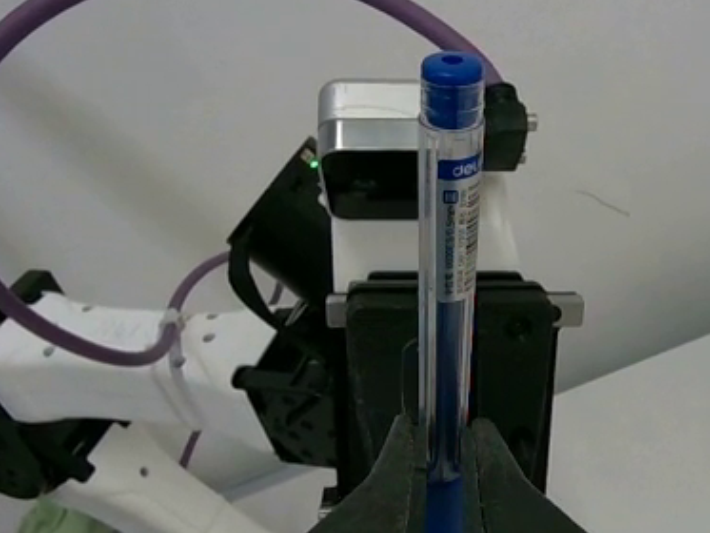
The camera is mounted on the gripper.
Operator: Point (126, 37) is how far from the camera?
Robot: Maybe 28.6 in.
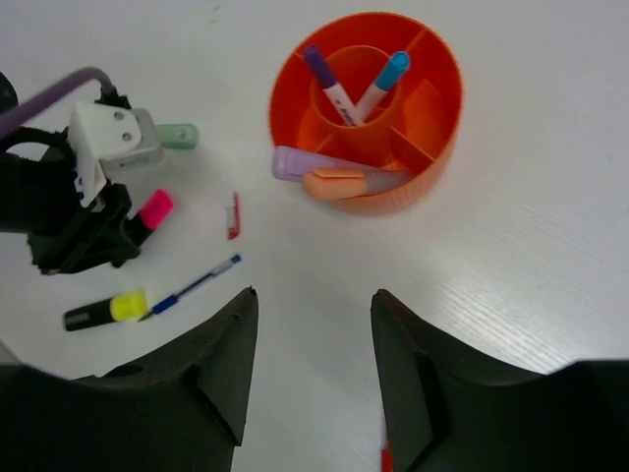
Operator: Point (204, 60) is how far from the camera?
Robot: Maybe 17.5 in.
